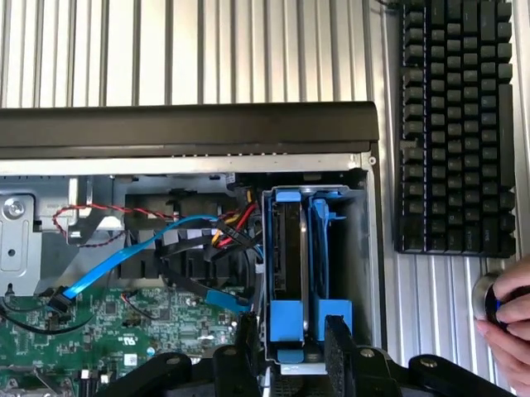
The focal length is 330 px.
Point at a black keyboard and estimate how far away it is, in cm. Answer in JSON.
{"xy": [457, 173], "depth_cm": 34.9}
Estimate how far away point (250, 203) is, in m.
0.227
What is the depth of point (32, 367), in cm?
34.1
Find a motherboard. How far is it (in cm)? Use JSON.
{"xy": [98, 353], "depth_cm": 34.4}
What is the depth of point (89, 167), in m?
0.208
